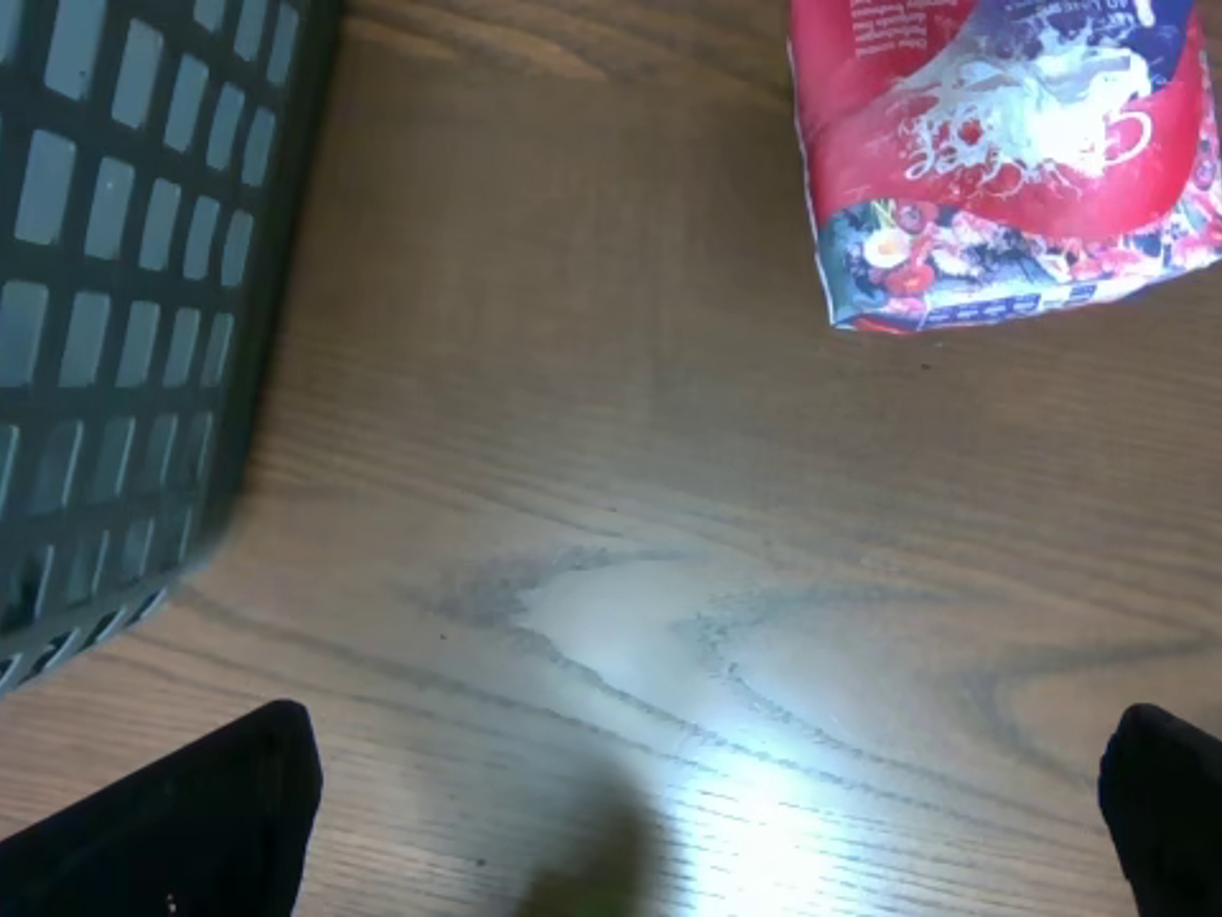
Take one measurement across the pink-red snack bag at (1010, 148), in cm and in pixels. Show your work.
True size ~ 13.4 cm
Opposite edges: (808, 171), (1216, 126)
Size in pixels = sqrt((1216 - 808)**2 + (171 - 126)**2) = 410 px
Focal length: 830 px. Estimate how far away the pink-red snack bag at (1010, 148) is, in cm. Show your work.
Depth = focal length * true size / size in pixels = 830 * 13.4 / 410 = 27.1 cm
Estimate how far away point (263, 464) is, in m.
0.35
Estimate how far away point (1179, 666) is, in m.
0.33
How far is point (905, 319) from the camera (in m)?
0.29
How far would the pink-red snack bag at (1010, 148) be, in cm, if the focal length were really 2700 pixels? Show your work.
Depth = focal length * true size / size in pixels = 2700 * 13.4 / 410 = 88.2 cm
